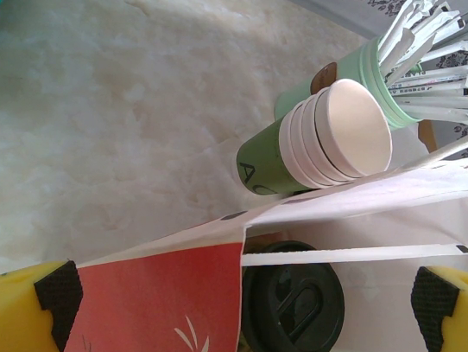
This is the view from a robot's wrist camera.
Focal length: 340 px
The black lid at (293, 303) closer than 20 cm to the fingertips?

Yes.

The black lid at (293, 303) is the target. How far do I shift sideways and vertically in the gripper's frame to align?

Right 3.2 cm, down 12.0 cm.

